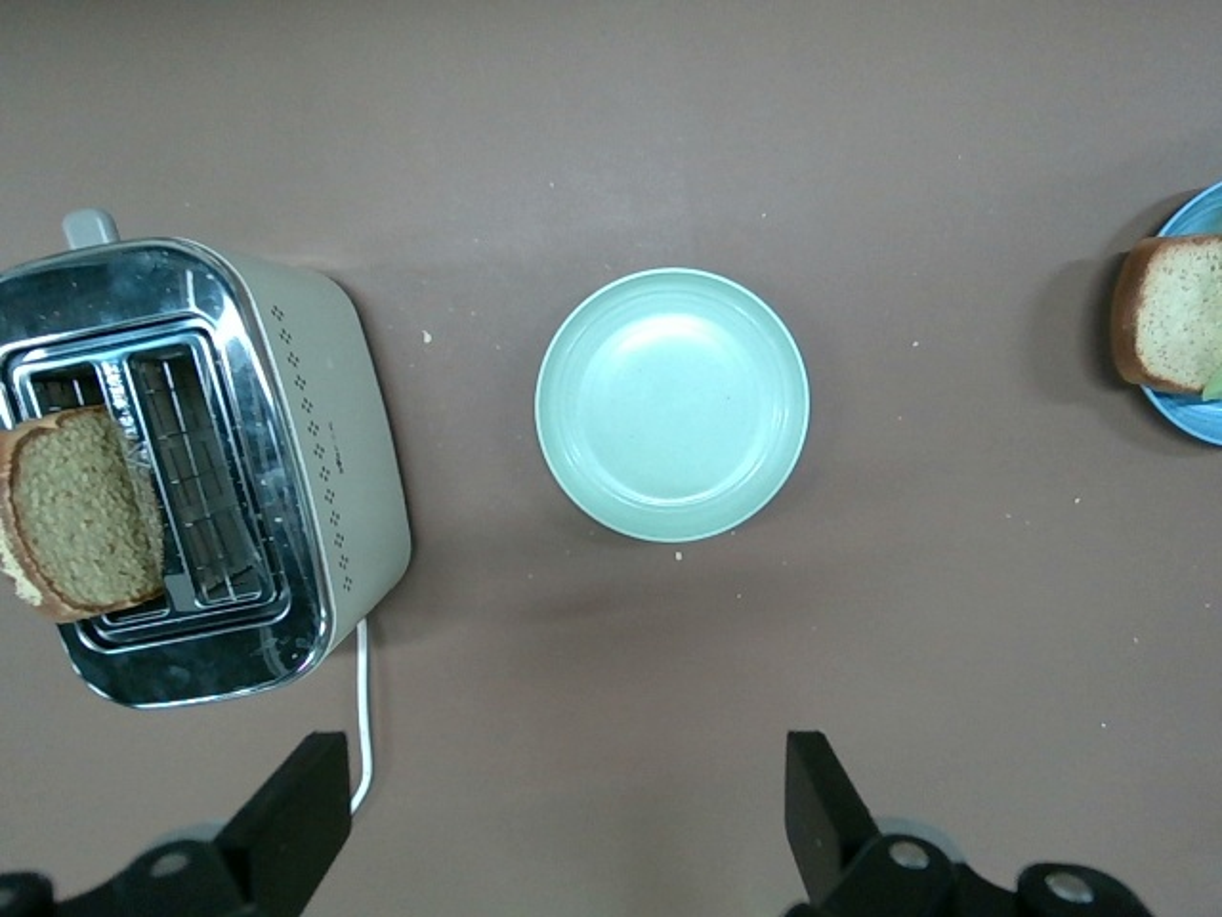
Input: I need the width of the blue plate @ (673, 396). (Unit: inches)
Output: 7.7 in
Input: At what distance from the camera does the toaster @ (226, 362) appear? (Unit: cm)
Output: 37.3 cm
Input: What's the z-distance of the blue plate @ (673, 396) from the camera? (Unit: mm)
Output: 551 mm
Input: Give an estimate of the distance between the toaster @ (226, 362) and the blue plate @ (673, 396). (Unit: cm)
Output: 29.8 cm
